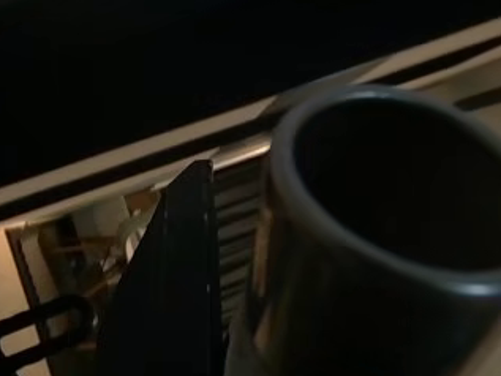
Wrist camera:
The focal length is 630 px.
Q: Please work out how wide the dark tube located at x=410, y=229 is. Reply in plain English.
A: For the dark tube located at x=410, y=229, the width is 2.5cm.
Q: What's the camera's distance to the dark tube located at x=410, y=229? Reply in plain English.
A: Seen from the camera, the dark tube located at x=410, y=229 lies at a depth of 7.3cm.
